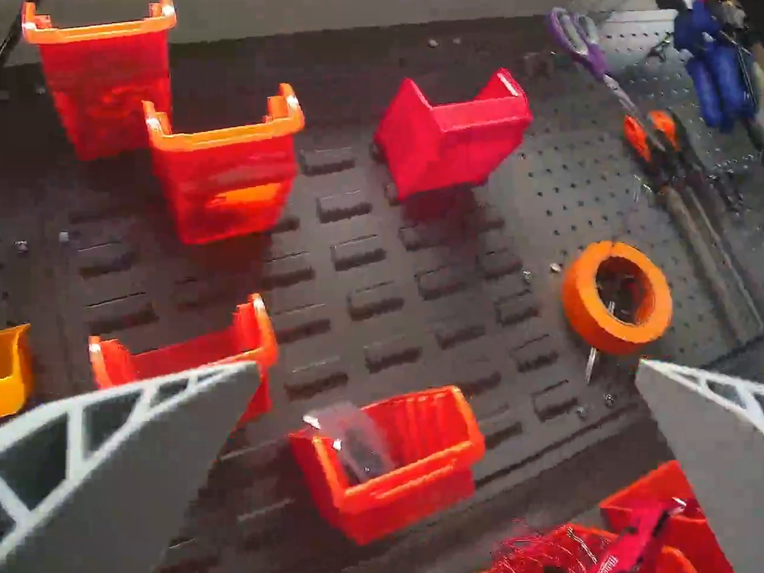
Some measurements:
If the orange tape roll had to be moved to sit on the centre marker, should it go left or right?
left
What sign is the orange tape roll's horizontal offset from centre if rightward counts as positive, negative or positive?
positive
